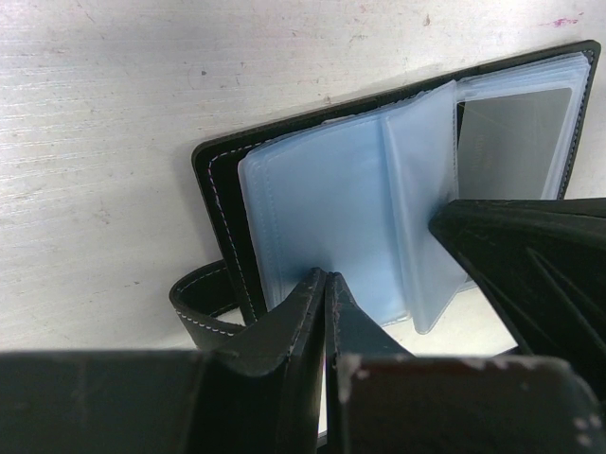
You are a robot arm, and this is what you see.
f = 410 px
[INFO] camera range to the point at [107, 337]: 0.14 metres
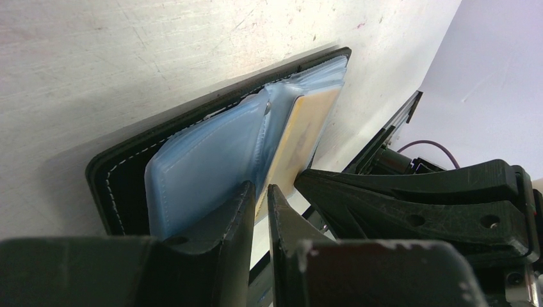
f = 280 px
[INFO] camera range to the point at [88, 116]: 0.07 metres
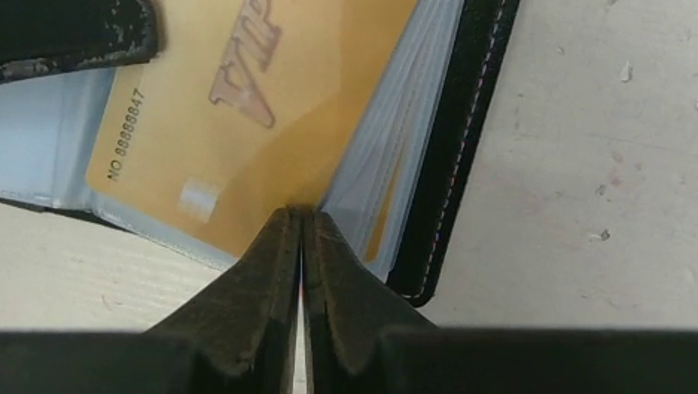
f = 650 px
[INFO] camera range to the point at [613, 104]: 0.14 metres
